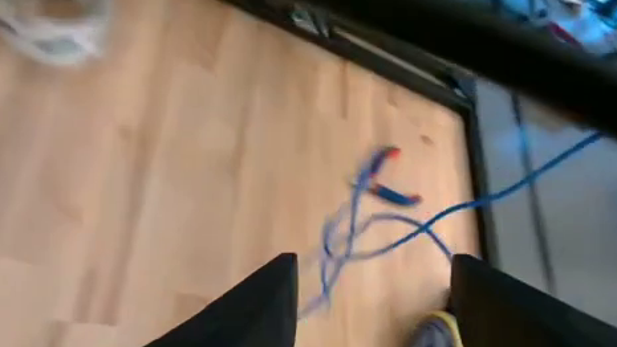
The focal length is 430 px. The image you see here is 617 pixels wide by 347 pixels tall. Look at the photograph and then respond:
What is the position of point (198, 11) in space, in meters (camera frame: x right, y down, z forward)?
(-0.128, -0.191, 0.524)

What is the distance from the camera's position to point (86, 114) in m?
0.409

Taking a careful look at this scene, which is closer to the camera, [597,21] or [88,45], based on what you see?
[88,45]

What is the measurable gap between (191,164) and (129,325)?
161mm

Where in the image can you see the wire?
(361, 228)

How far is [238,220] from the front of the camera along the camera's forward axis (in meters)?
0.437

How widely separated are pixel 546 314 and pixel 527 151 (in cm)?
253.1

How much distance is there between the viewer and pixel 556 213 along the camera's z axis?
2.201 metres

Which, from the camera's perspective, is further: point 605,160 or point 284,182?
point 605,160

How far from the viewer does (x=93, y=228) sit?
14.58 inches

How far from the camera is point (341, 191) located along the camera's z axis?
0.517 metres

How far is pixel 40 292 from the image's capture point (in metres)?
0.333

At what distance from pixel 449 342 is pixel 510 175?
191.1cm

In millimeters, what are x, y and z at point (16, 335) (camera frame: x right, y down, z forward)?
(-210, 117, 315)

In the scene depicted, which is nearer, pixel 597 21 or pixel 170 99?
pixel 170 99

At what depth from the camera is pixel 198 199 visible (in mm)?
426

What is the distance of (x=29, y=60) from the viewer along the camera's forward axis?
15.93 inches
